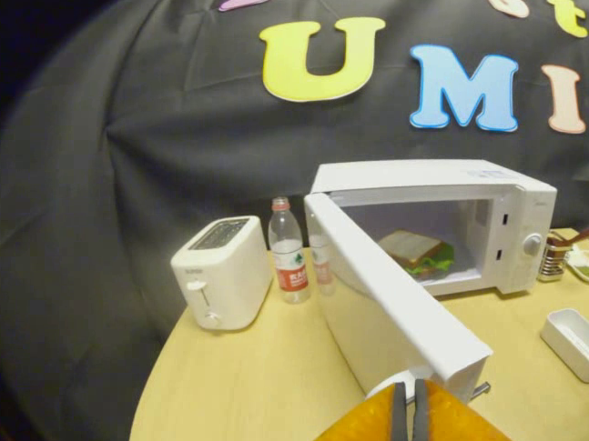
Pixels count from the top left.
greater camera distance (the bottle located at (288, 251), pixel (289, 119)): pixel (289, 119)
the microwave located at (463, 222) observed depth: 0.575 metres
the microwave located at (463, 222) distance from the bottle located at (288, 251): 0.397 metres
